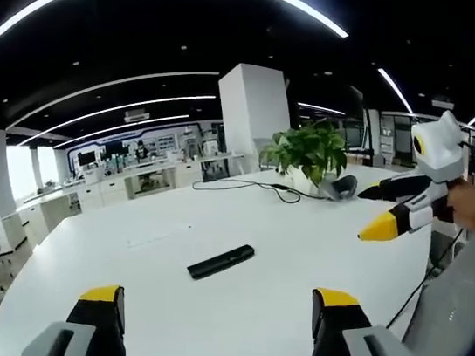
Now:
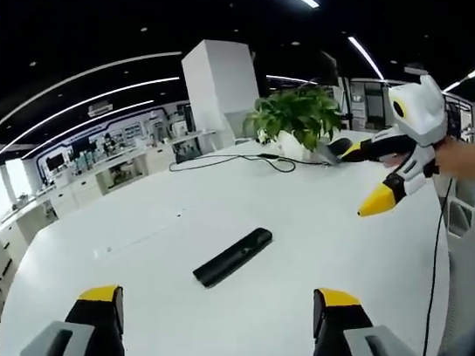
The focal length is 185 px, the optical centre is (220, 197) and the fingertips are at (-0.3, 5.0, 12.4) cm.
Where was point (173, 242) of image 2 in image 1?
[179, 245]
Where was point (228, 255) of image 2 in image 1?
[217, 259]
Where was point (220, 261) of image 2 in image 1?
[209, 263]
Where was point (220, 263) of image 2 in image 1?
[209, 264]
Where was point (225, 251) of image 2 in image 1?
[215, 257]
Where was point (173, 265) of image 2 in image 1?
[171, 264]
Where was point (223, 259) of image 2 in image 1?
[213, 262]
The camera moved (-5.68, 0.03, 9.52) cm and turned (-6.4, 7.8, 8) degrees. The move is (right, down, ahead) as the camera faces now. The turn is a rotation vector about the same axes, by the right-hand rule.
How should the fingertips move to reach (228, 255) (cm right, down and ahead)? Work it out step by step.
Same point in image 1: (217, 259)
Lens distortion: small
Without the rotation = (217, 259) rotated by (6.4, -7.8, -8) degrees = (199, 239)
Parallax in x = 199 − 228 = -29 px
Pixels from centre = 199 − 220 = -21 px
Depth = (focal length × move right − pixels from centre × move ahead) ÷ parallax = (185 × (-5.68) − (-21) × 9.52) ÷ (-29) = (-1050.8 − (-199.92)) ÷ (-29) = -850.88 ÷ (-29) = 29.3 cm
Right of the camera ≈ 1.2 cm
Down from the camera ≈ 9.4 cm
Offset = (right, down, depth) − fingertips = (1.2, 9.4, 29.3) − (-0.3, 5.0, 12.4) = (1.5, 4.4, 16.9) cm
Would closing now pinch that exact spot? no
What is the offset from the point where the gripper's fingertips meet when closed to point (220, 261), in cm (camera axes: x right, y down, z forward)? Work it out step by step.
Same point in image 1: (209, 263)
Lens distortion: small
Without the rotation = (209, 263) rotated by (6.4, -7.8, -8) degrees = (192, 244)
Parallax in x = 192 − 220 = -28 px
Pixels from centre = 192 − 220 = -28 px
Depth = (focal length × move right − pixels from centre × move ahead) ÷ parallax = (185 × (-5.68) − (-28) × 9.52) ÷ (-28) = (-1050.8 − (-266.56)) ÷ (-28) = -784.24 ÷ (-28) = 28.0 cm
Right of the camera ≈ -0.1 cm
Down from the camera ≈ 10.0 cm
Offset = (right, down, depth) − fingertips = (-0.1, 10.0, 28.0) − (-0.3, 5.0, 12.4) = (0.2, 5.0, 15.6) cm
Would closing now pinch that exact spot? no
